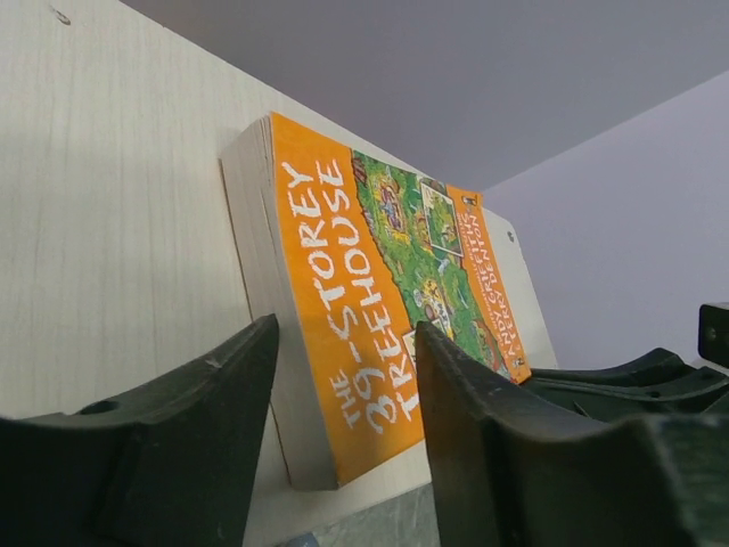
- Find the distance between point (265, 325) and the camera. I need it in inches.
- 5.5 in.
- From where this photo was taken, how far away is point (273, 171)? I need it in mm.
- 160 mm.
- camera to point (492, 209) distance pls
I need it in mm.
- 900 mm.
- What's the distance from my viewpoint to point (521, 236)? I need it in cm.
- 86.1 cm.
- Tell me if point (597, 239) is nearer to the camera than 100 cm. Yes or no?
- Yes.
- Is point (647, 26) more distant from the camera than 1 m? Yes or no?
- No.
